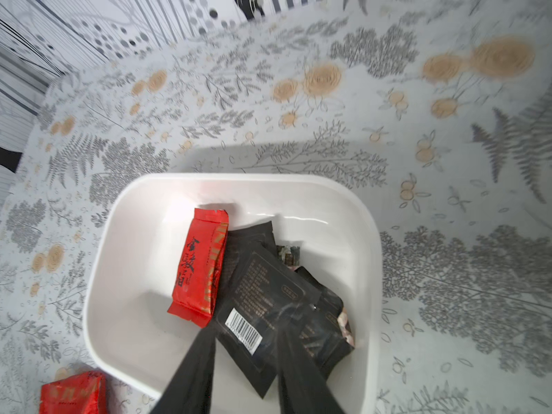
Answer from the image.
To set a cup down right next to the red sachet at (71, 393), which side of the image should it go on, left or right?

Left

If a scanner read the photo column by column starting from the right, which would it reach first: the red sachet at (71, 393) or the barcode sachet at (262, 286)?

The barcode sachet

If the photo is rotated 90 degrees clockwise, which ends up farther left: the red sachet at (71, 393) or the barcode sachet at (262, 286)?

The red sachet

